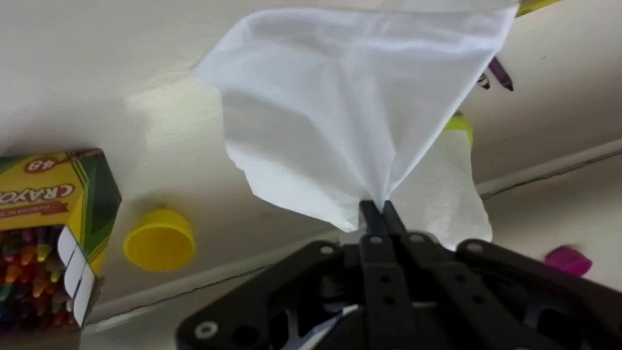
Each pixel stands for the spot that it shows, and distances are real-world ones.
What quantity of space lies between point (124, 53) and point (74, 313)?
7.04 inches

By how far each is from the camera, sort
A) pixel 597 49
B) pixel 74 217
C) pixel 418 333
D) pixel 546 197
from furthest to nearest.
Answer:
pixel 546 197 > pixel 597 49 > pixel 74 217 > pixel 418 333

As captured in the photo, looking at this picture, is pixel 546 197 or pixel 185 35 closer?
pixel 185 35

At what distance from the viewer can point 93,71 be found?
0.835 ft

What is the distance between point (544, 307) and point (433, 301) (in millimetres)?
32

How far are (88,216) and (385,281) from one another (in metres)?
0.24

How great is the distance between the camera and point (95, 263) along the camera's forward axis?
10.20 inches

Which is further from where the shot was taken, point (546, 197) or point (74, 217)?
point (546, 197)

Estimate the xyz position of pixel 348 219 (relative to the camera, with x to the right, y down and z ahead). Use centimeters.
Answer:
(1.7, 2.0, 16.9)

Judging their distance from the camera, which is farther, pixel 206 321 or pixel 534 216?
pixel 534 216

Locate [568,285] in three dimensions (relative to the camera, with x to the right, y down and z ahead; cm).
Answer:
(7.2, 3.0, 10.1)

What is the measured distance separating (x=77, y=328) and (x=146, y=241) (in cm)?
10.6

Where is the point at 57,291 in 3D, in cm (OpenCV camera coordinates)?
(-16.3, 7.2, 22.8)

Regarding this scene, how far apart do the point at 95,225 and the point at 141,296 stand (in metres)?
0.19

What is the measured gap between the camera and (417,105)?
0.16 metres

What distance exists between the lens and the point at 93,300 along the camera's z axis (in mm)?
254

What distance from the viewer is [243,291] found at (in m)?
0.10

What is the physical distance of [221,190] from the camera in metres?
0.35

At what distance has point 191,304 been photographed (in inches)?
17.24

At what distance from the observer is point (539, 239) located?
20.28 inches

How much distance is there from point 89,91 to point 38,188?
7.8cm

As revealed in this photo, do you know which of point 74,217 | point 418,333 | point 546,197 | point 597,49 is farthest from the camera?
point 546,197

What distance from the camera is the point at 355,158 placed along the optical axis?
0.536ft
